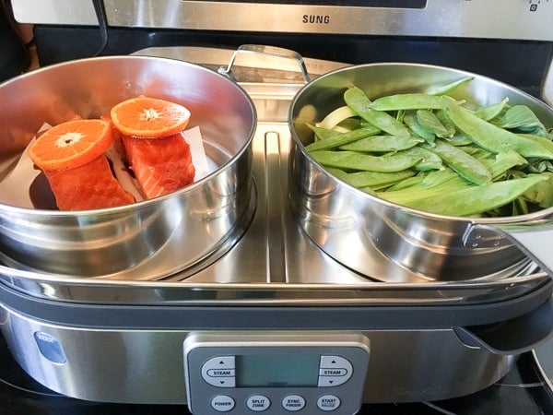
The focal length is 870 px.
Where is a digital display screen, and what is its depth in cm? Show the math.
Position in the image: (276, 370)
Opposite edges: (236, 371), (318, 370)
Apparent span = sqrt((318 - 236)^2 + (371 - 370)^2) = 82 px
Physical span: about 5.6 cm
Depth = focal length * physical span / apparent span = 870 * 5.6 / 82 = 59.4 cm
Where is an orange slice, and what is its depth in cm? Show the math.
Position in the image: (71, 144)
Opposite edges: (30, 158), (111, 131)
Apparent span = sqrt((111 - 30)^2 + (158 - 131)^2) = 85 px
Physical span: about 6.5 cm
Depth = focal length * physical span / apparent span = 870 * 6.5 / 85 = 66.5 cm
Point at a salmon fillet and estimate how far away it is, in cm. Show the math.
Position in the image: (88, 187)
Opposite edges: (50, 184), (134, 198)
Apparent span = sqrt((134 - 50)^2 + (198 - 184)^2) = 85 px
Physical span: about 6.4 cm
Depth = focal length * physical span / apparent span = 870 * 6.4 / 85 = 65.5 cm
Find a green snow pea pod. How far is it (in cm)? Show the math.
Position in the image: (476, 197)
Opposite edges: (409, 207), (546, 179)
Apparent span = sqrt((546 - 409)^2 + (207 - 179)^2) = 140 px
Physical span: about 10.1 cm
Depth = focal length * physical span / apparent span = 870 * 10.1 / 140 = 62.8 cm
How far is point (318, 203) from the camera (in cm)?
63.6
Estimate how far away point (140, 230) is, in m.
0.590
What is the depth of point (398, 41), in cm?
80.0
